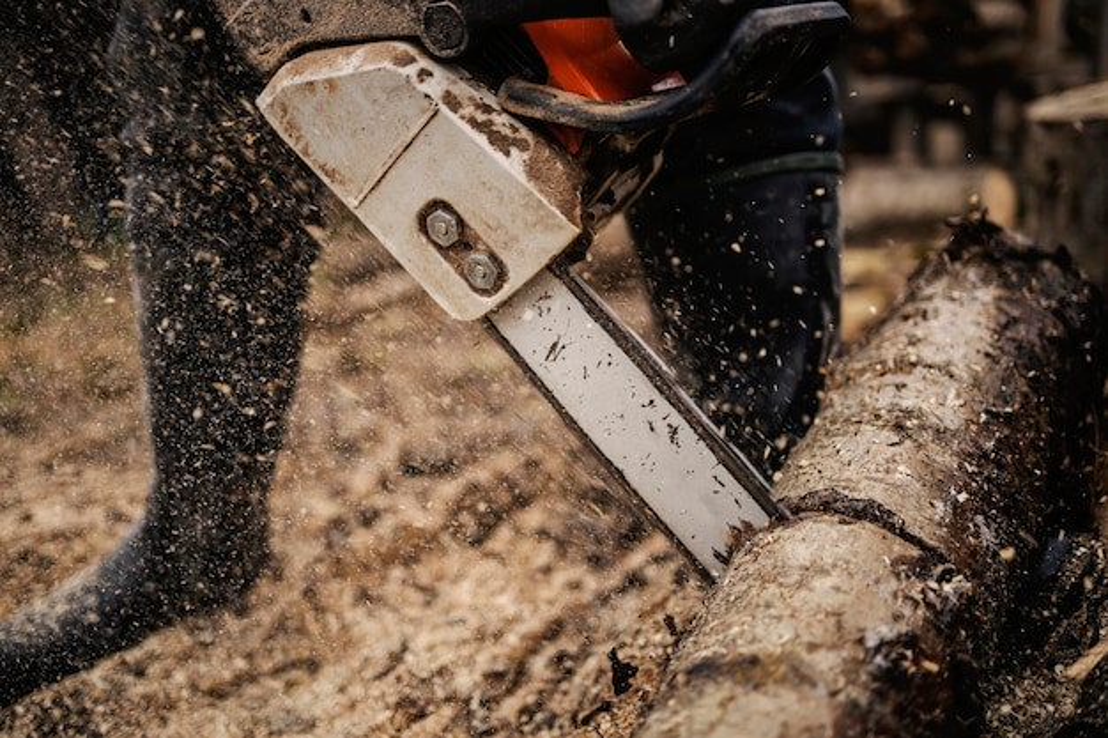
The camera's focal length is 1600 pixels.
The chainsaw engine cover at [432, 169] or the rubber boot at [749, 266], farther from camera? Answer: The rubber boot lies farther out.
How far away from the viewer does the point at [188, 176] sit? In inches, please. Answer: Maybe 43.4 in.
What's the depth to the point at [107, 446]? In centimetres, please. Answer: Close to 151.6 cm.
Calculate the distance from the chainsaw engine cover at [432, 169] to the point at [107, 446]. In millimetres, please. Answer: Approximately 681 mm.
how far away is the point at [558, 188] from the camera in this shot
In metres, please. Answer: It's roughly 0.951 m from the lens.
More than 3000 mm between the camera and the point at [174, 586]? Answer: no
